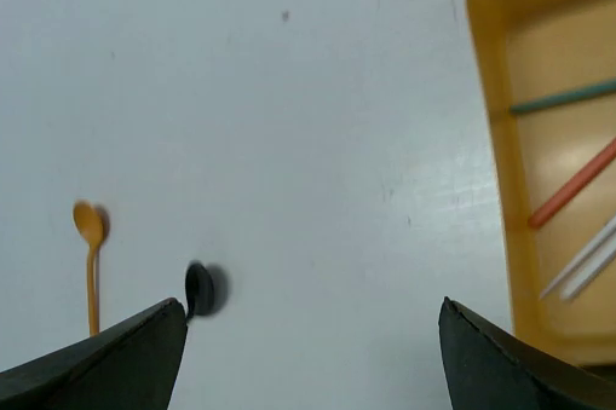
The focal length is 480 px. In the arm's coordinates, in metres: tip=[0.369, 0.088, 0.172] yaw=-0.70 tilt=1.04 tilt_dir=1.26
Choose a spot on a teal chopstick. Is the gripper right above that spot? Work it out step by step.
Teal chopstick: at (615, 84)
Going straight down, the gripper lands at: (462, 296)
Error right in the picture: about 0.080 m
Error up in the picture: about 0.108 m
Picture right, in the arm's axes = (cos(yaw), sin(yaw)) = (cos(-0.70), sin(-0.70)) = (0.765, -0.644)
Picture up, in the arm's axes = (-sin(yaw), cos(yaw)) = (0.644, 0.765)
Move = error right * picture right + error up * picture up = 0.080 * (0.765, -0.644) + 0.108 * (0.644, 0.765) = (0.131, 0.031) m
Target = tip + move = (0.369, 0.088) + (0.131, 0.031) = (0.500, 0.119) m
Length of the move = sqrt(0.131^2 + 0.031^2) = 0.135 m
Lined up (within 0.02 m)? 0.135 >= 0.02, so no
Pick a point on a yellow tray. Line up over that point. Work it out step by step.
Yellow tray: at (558, 26)
Going straight down, the gripper lands at: (462, 296)
Error right in the picture: about 0.054 m
Error up in the picture: about 0.145 m
Picture right, in the arm's axes = (cos(yaw), sin(yaw)) = (cos(-0.70), sin(-0.70)) = (0.765, -0.644)
Picture up, in the arm's axes = (-sin(yaw), cos(yaw)) = (0.644, 0.765)
Move = error right * picture right + error up * picture up = 0.054 * (0.765, -0.644) + 0.145 * (0.644, 0.765) = (0.135, 0.076) m
Target = tip + move = (0.369, 0.088) + (0.135, 0.076) = (0.504, 0.164) m
Length of the move = sqrt(0.135^2 + 0.076^2) = 0.155 m
Lined up before moving (within 0.02 m)? 0.155 >= 0.02, so no
